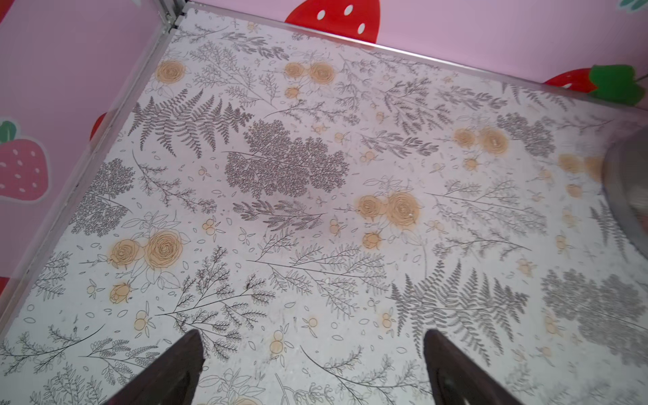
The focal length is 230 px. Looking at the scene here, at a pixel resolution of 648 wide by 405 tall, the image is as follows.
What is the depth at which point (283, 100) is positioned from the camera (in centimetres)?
31.9

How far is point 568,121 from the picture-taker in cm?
33.5

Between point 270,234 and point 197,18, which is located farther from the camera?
point 197,18

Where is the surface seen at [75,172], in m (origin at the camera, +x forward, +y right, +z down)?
(0.289, -0.304, -0.049)

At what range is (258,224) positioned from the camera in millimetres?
265

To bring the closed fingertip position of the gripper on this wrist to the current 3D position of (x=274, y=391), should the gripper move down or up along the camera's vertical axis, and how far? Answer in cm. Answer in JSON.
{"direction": "down", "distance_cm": 10.9}

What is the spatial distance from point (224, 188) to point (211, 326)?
5.65 inches

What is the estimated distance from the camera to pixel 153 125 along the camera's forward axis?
0.30 metres

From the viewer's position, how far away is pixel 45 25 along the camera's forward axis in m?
0.25

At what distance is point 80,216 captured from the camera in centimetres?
25.8

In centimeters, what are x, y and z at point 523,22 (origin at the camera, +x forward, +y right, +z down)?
(31.7, 29.2, -24.9)

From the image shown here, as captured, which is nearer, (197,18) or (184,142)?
(184,142)

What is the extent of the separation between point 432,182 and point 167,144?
344mm

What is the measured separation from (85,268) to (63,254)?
0.03 meters

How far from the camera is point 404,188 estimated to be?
0.29 m

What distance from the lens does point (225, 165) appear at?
0.29 meters

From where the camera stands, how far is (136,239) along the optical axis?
25.4 centimetres

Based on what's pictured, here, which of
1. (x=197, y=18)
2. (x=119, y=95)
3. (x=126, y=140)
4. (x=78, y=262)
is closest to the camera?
(x=78, y=262)

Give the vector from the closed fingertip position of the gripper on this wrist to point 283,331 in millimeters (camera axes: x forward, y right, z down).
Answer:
(140, -31, 63)

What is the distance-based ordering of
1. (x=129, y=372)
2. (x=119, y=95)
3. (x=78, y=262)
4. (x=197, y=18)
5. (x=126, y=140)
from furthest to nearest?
1. (x=197, y=18)
2. (x=119, y=95)
3. (x=126, y=140)
4. (x=78, y=262)
5. (x=129, y=372)

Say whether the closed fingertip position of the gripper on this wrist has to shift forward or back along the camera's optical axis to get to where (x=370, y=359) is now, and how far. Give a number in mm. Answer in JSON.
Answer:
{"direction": "forward", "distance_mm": 136}

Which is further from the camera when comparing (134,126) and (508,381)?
(134,126)

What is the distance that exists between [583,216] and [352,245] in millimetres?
303

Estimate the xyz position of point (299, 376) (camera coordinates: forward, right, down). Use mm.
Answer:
(223, -14, 150)

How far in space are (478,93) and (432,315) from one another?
0.32 meters

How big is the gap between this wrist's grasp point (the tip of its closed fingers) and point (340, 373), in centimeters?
16.6

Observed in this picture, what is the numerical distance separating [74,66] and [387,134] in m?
0.40
